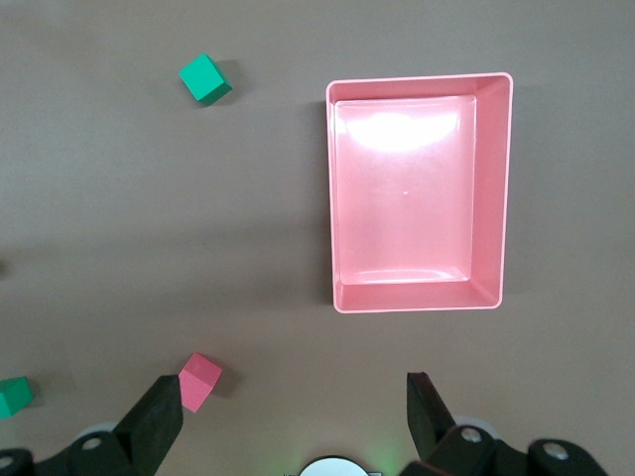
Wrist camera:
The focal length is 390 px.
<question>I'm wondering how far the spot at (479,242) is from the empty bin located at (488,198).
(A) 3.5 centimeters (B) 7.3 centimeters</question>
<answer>B</answer>
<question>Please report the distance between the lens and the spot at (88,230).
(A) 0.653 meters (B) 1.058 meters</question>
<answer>A</answer>
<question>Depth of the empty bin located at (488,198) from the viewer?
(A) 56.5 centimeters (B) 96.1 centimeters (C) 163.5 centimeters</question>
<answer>A</answer>
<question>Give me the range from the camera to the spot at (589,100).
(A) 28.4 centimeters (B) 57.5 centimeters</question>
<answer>B</answer>
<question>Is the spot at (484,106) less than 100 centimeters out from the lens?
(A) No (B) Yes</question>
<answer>B</answer>
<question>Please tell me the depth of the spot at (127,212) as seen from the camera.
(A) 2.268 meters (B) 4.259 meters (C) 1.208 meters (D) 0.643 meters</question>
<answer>D</answer>
